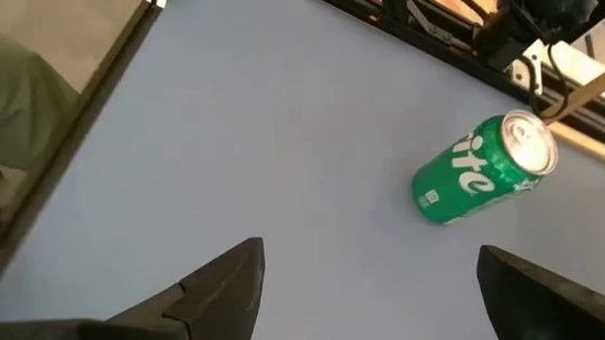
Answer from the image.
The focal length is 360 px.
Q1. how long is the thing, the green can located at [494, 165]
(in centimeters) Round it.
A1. Approx. 13 cm.

